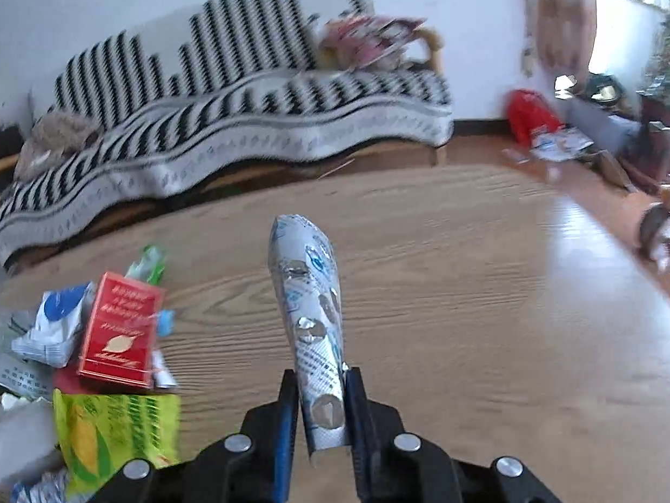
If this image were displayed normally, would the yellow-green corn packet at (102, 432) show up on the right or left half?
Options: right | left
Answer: left
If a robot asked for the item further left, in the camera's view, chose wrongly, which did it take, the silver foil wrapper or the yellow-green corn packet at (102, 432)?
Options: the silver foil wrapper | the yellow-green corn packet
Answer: the silver foil wrapper
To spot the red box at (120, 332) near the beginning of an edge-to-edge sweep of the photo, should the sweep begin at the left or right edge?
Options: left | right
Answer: left
